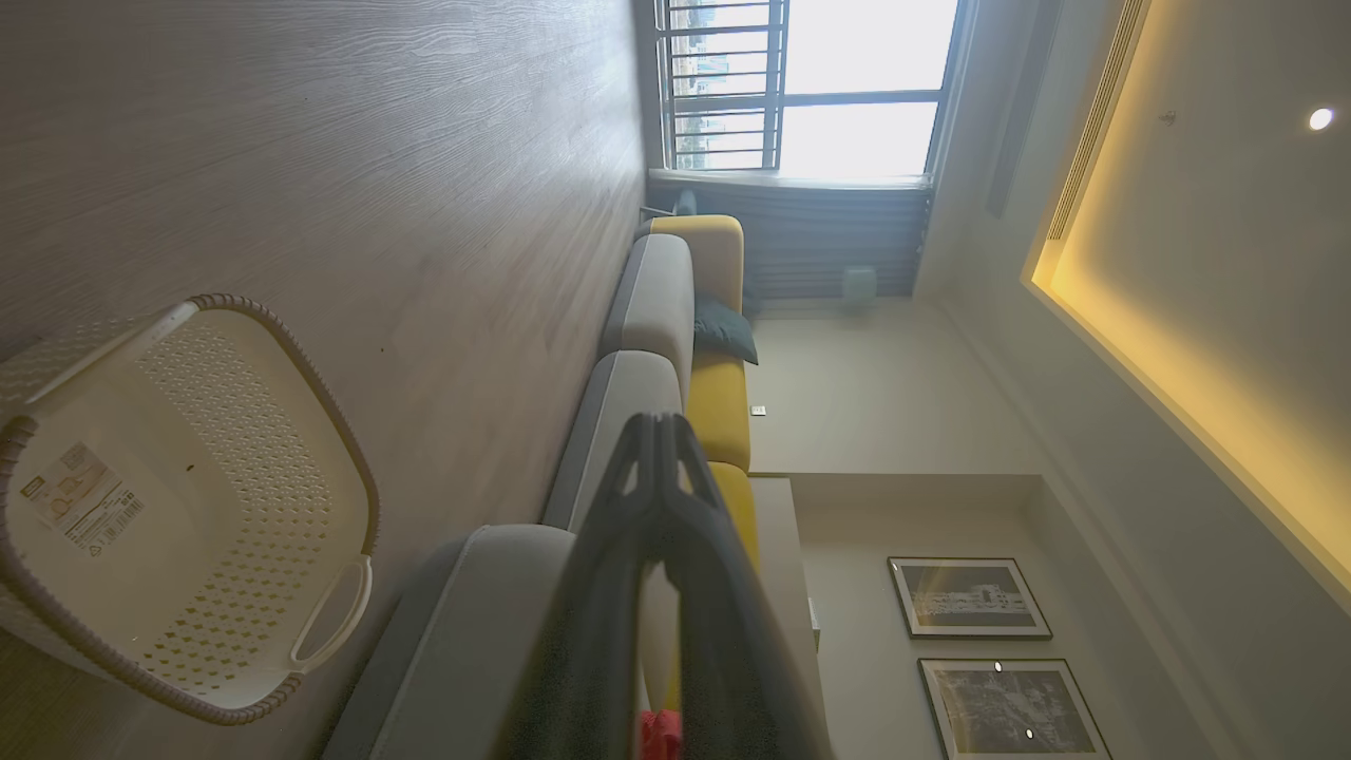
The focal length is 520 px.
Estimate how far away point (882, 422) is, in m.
2.784
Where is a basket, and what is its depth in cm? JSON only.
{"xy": [158, 507], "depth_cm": 43.4}
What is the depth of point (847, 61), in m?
3.349
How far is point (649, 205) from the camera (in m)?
3.525
